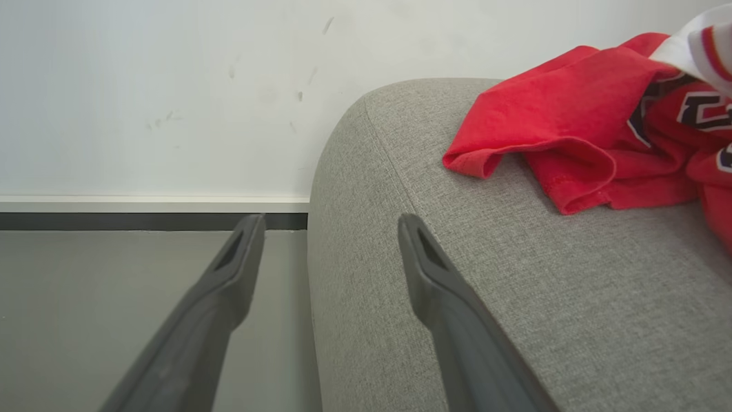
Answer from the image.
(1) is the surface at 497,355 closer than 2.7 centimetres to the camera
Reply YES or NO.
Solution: NO
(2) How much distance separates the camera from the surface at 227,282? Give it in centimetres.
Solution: ~7.9 centimetres
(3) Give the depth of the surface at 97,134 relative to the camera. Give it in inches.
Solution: ~17.0 inches
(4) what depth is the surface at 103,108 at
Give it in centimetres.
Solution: ~41.2 centimetres
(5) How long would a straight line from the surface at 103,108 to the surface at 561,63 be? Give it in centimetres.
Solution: ~51.1 centimetres
